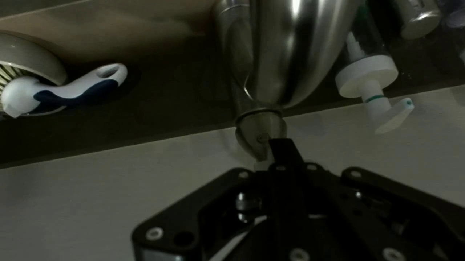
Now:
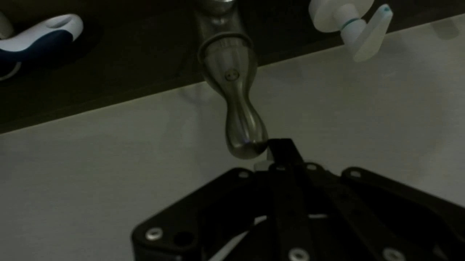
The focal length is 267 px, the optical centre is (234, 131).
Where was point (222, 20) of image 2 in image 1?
[258, 97]
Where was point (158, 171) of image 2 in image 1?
hidden
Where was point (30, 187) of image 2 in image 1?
[67, 213]
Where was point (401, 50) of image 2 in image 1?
[419, 111]
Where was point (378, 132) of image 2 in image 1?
hidden
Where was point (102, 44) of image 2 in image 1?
[141, 86]
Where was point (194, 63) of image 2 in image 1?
[223, 111]
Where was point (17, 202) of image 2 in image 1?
[54, 226]
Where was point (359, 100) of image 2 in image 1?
[376, 157]
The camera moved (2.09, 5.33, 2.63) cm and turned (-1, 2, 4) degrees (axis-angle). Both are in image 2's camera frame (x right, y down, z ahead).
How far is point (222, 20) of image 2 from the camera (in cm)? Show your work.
Match in image 1: (258, 97)
Lens distortion: small
Without the rotation = (258, 97) rotated by (1, -2, -4) degrees = (246, 91)
Disparity in y = 91 - 20 = 71 px
Pixels from centre = 91 - 131 = -40 px
Depth = (focal length * move down - pixels from centre * move ahead) / disparity = (267 * 5.33 - (-40) * 2.63) / 71 = (1423.11 - (-105.2)) / 71 = 1528.31 / 71 = 21.5 cm
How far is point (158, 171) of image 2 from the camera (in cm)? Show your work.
Match in image 1: hidden, so can't triangulate
Depth ≈ 32.9 cm
